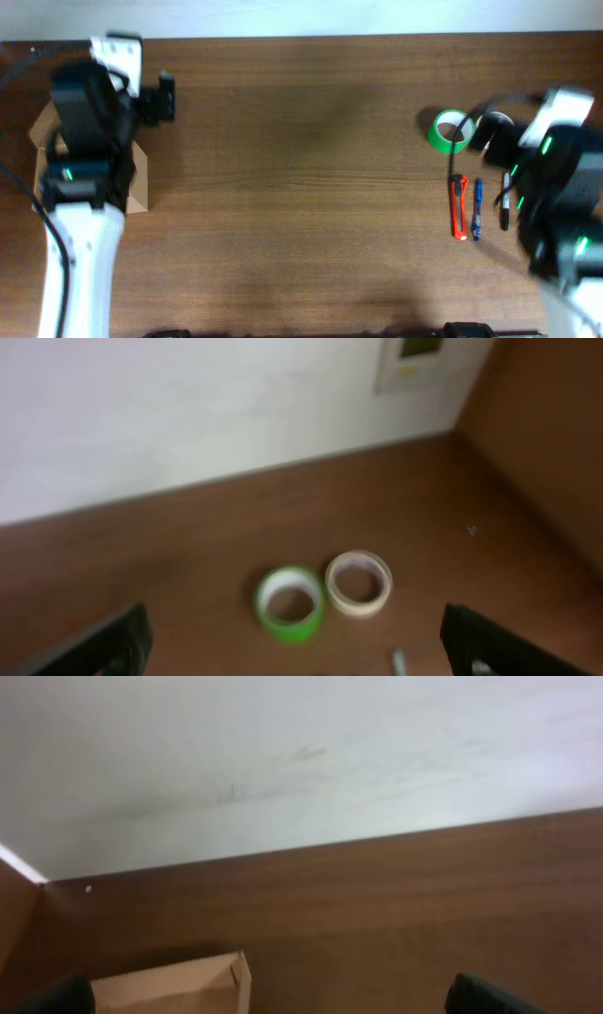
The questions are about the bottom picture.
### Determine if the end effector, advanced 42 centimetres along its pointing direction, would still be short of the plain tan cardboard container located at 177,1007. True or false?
False.

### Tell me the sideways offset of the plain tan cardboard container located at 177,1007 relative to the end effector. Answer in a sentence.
Relative to the jaws, the side-to-side position of the plain tan cardboard container located at 177,1007 is 12.1 centimetres left.

